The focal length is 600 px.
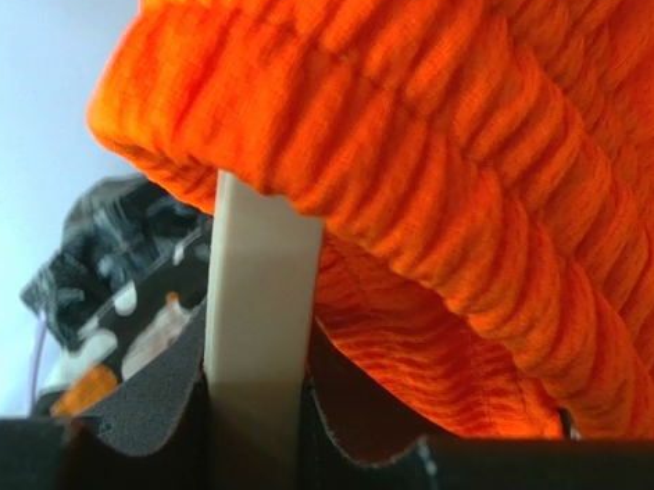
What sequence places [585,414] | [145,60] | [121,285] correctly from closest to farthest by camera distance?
[145,60]
[585,414]
[121,285]

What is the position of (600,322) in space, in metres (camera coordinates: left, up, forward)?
(-0.047, -0.013, 0.111)

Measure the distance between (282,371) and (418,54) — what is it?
0.050 metres

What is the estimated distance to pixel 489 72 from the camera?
9.2cm

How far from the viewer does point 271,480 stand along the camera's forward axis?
9.1cm

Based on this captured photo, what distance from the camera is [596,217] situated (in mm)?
109

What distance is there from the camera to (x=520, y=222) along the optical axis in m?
0.098

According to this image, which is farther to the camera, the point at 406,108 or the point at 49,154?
the point at 49,154

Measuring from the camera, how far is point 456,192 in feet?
0.300

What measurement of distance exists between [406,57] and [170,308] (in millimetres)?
149

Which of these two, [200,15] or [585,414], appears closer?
[200,15]

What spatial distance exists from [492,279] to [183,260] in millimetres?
150

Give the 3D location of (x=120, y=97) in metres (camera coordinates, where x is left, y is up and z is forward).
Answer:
(0.029, 0.021, 0.080)

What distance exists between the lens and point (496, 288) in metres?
0.095

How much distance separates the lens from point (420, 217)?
8.7 centimetres

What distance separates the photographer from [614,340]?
111mm

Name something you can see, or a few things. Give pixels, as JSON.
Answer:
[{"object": "hanger", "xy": [260, 293]}]

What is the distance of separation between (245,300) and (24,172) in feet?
1.932
